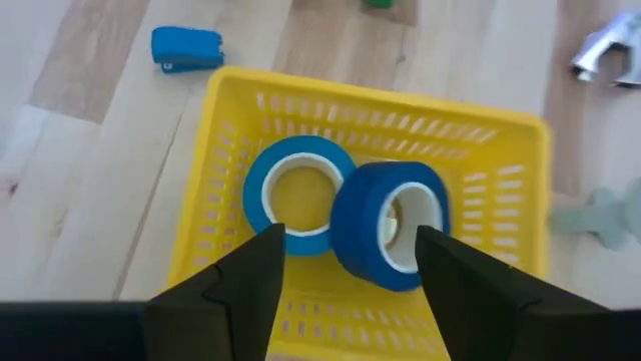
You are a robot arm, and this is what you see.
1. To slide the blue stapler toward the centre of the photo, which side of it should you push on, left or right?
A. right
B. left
B
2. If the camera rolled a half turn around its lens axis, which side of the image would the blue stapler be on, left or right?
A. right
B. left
A
